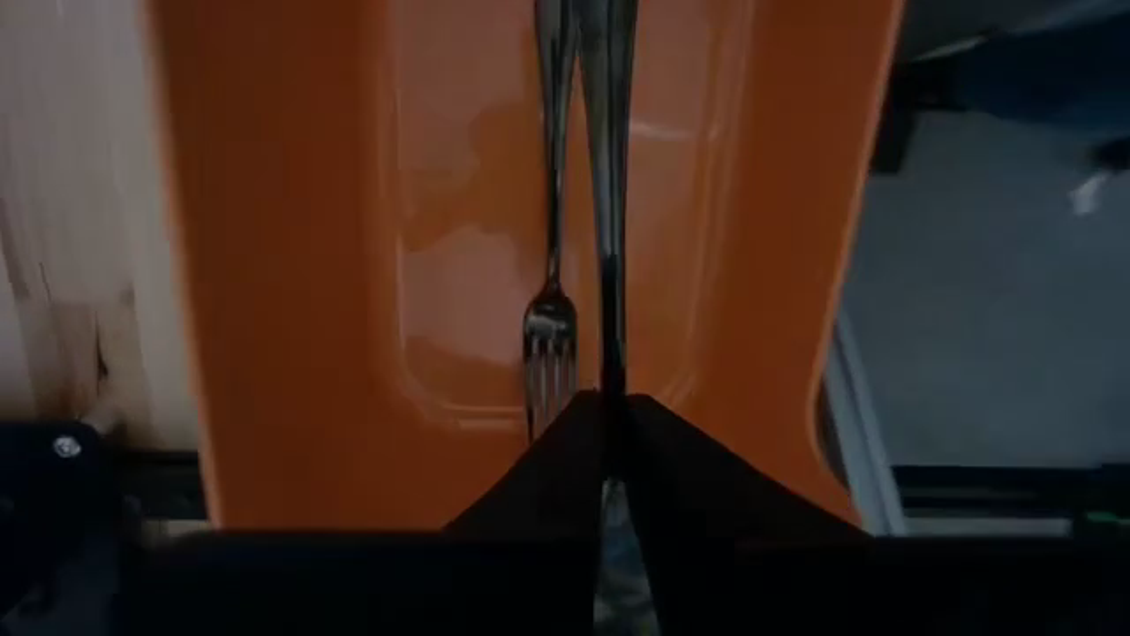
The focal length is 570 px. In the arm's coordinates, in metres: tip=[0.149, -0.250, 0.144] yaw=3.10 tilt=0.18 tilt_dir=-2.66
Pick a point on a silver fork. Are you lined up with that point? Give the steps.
Silver fork: at (551, 311)
Going straight down, the gripper lands at: (539, 279)
Error right in the picture ≈ 0.005 m
Error up in the picture ≈ -0.015 m
Picture right, in the arm's axes = (cos(yaw), sin(yaw)) = (cos(3.10), sin(3.10)) = (-0.999, 0.042)
Picture up, in the arm's axes = (-sin(yaw), cos(yaw)) = (-0.042, -0.999)
Move = error right * picture right + error up * picture up = 0.005 * (-0.999, 0.042) + (-0.015) * (-0.042, -0.999) = (-0.004, 0.015) m
Target = tip + move = (0.149, -0.250) + (-0.004, 0.015) = (0.145, -0.235) m
Length of the move = sqrt((-0.004)^2 + 0.015^2) = 0.016 m
Lined up (within 0.02 m)? 0.016 < 0.02, so yes
